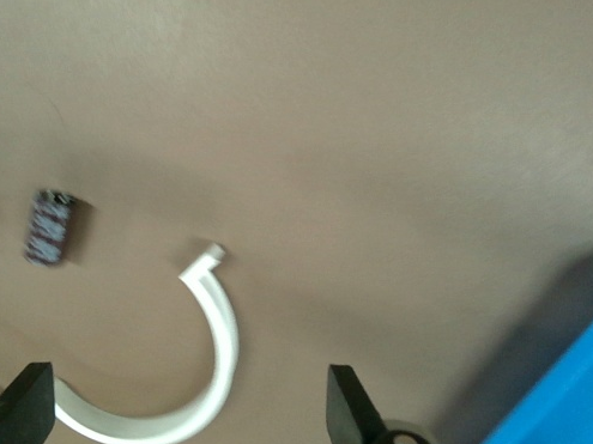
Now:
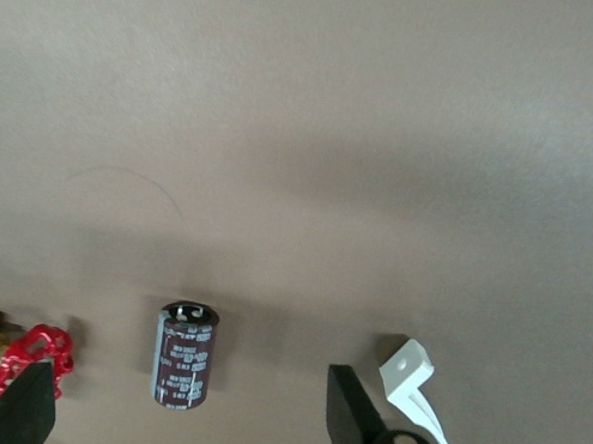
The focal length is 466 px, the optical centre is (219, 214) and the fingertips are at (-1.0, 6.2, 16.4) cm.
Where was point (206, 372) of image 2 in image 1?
[64, 244]
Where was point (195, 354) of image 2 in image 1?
[55, 227]
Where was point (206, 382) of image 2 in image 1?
[63, 251]
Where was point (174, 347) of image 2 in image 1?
[38, 217]
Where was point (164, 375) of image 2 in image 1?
[29, 236]
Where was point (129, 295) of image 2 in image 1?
[21, 181]
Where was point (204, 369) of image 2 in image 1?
[62, 241]
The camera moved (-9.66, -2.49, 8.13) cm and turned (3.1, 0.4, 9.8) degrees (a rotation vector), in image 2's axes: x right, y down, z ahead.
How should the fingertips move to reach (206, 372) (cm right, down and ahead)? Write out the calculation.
Match in image 1: (64, 244)
Lens distortion: small
With the camera's turn undone = (64, 244) rotated by (-3.1, -0.4, -9.8) degrees = (69, 296)
Shift in x = 69 − 206 = -137 px
Pixels from centre = 69 − 219 = -150 px
Depth = (focal length × move right − pixels from centre × move ahead) / shift = (466 × (-9.66) − (-150) × 8.13) / (-137) = (-4501.56 − (-1219.5)) / (-137) = -3282.06 / (-137) = 24.0 cm
Right of the camera = (x − centre x) × depth / focal length = (206 − 219) × 24.0 / 466 = -0.7 cm
Down from the camera = (y − centre y) × depth / focal length = (372 − 214) × 24.0 / 466 = 8.1 cm
Offset = (right, down, depth) − fingertips = (-0.7, 8.1, 24.0) − (-1.0, 6.2, 16.4) = (0.3, 1.9, 7.6) cm
Between the fingers? no
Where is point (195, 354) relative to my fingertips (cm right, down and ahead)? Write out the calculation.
Match in image 1: (55, 227)
Lens distortion: small
With the camera's turn undone = (55, 227) rotated by (-3.1, -0.4, -9.8) degrees = (57, 280)
Shift in x = 57 − 195 = -138 px
Pixels from centre = 57 − 219 = -162 px
Depth = (focal length × move right − pixels from centre × move ahead) / shift = (466 × (-9.66) − (-162) × 8.13) / (-138) = (-4501.56 − (-1317.06)) / (-138) = -3184.5 / (-138) = 23.1 cm
Right of the camera = (x − centre x) × depth / focal length = (195 − 219) × 23.1 / 466 = -1.2 cm
Down from the camera = (y − centre y) × depth / focal length = (354 − 214) × 23.1 / 466 = 6.9 cm
Offset = (right, down, depth) − fingertips = (-1.2, 6.9, 23.1) − (-1.0, 6.2, 16.4) = (-0.2, 0.7, 6.7) cm
Between the fingers? no
